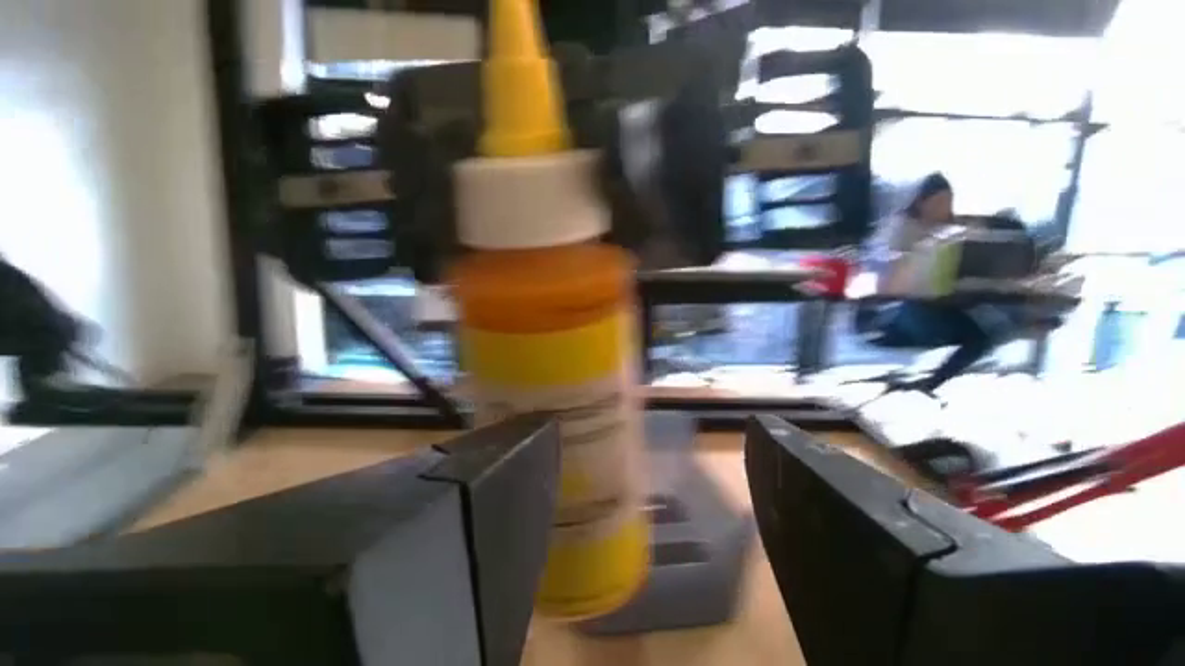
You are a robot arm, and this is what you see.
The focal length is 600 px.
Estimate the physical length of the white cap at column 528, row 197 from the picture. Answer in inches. roughly 1.0 in
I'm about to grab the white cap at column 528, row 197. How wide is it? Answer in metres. roughly 0.015 m
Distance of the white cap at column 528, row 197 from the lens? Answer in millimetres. roughly 101 mm
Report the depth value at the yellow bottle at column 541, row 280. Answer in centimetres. roughly 10.4 cm
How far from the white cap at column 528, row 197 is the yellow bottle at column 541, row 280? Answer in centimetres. roughly 1.4 cm
